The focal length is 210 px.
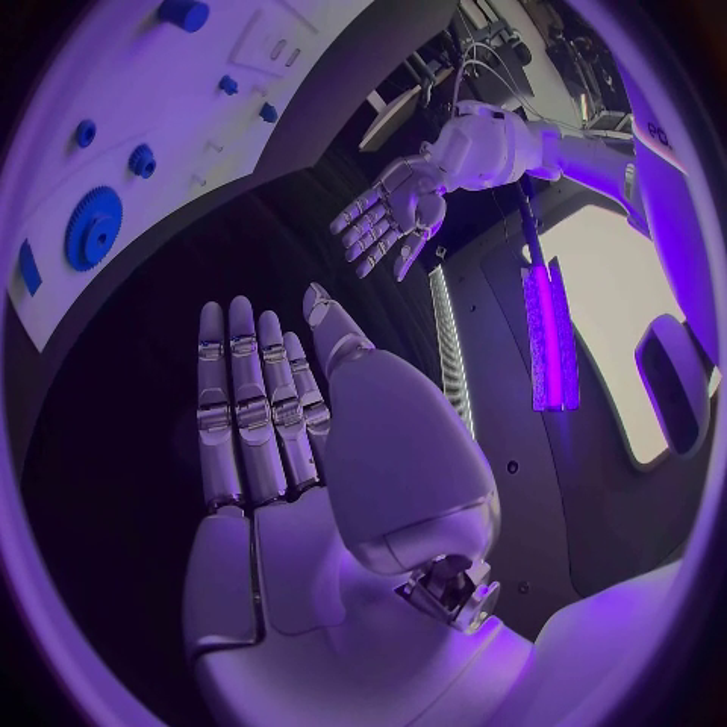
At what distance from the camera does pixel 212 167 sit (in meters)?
0.187
